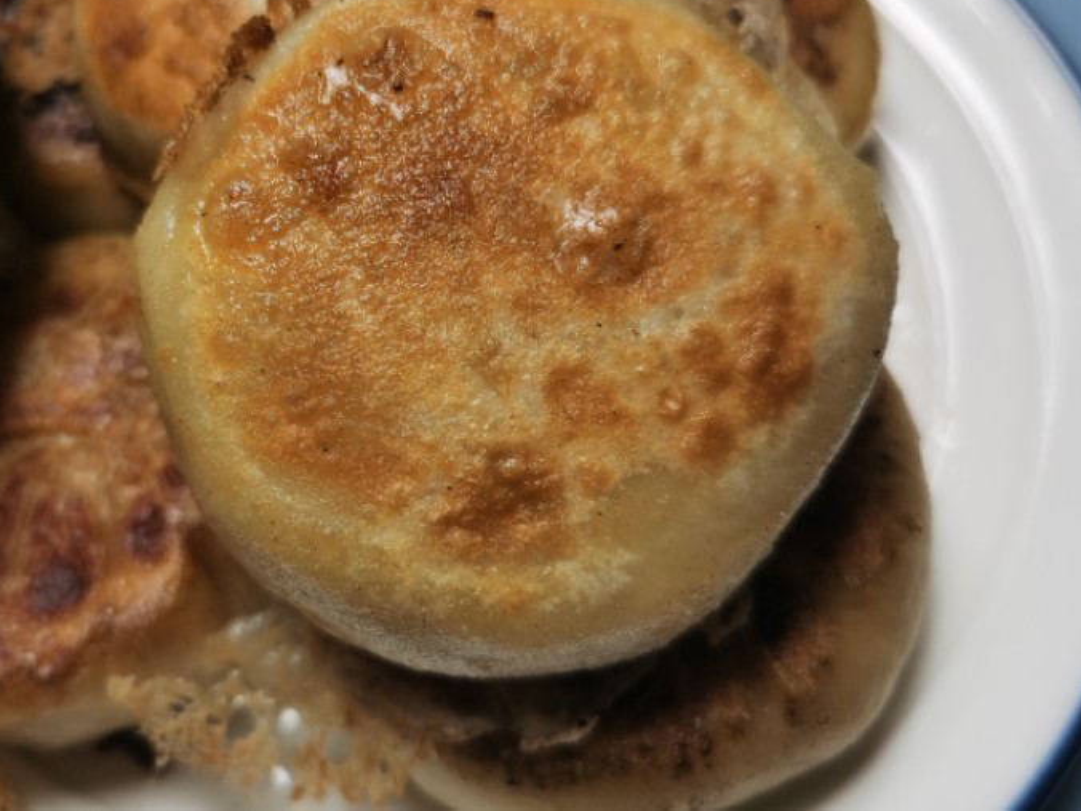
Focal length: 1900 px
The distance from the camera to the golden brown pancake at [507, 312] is 0.21 m.
